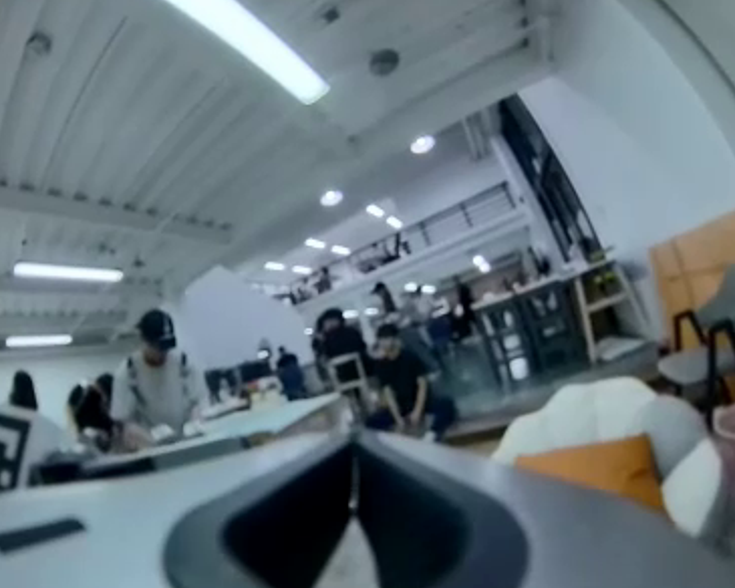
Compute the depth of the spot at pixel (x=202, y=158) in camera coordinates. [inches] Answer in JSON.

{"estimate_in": 87.0}

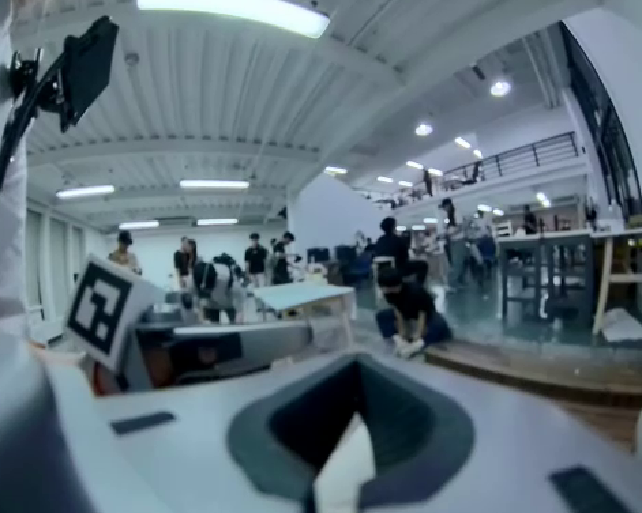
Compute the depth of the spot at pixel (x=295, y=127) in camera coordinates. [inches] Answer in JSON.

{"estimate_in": 101.5}

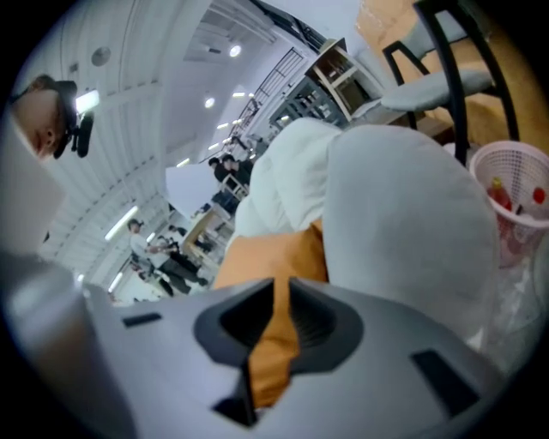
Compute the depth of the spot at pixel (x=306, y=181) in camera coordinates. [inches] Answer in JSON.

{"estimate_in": 8.8}

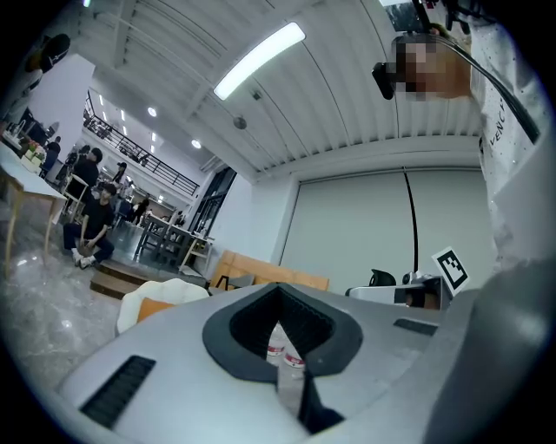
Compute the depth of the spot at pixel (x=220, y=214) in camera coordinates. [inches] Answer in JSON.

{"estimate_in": 139.0}

